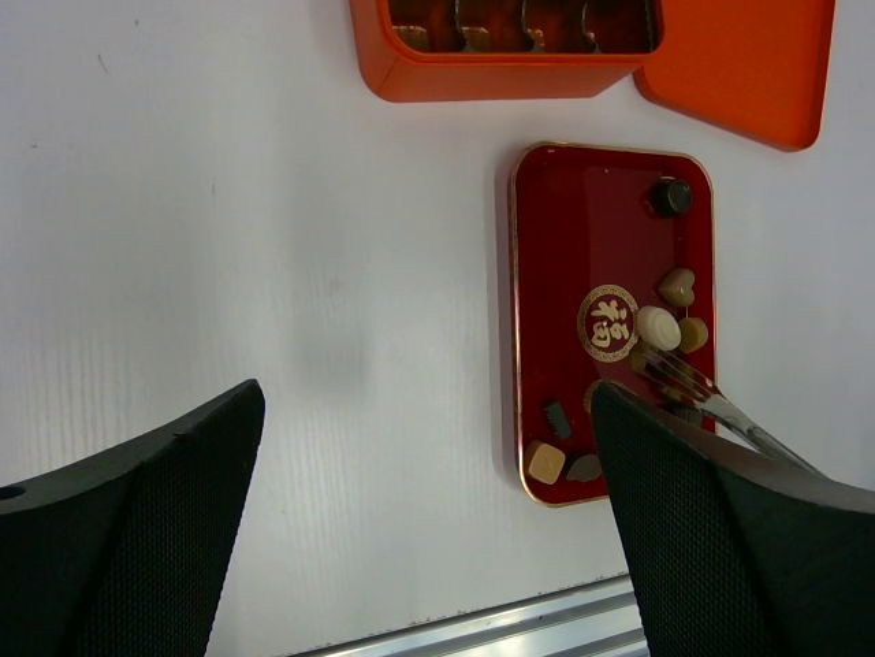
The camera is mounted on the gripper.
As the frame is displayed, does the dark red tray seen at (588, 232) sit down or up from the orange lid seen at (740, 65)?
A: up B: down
B

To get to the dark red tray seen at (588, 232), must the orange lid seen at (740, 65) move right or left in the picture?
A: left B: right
A

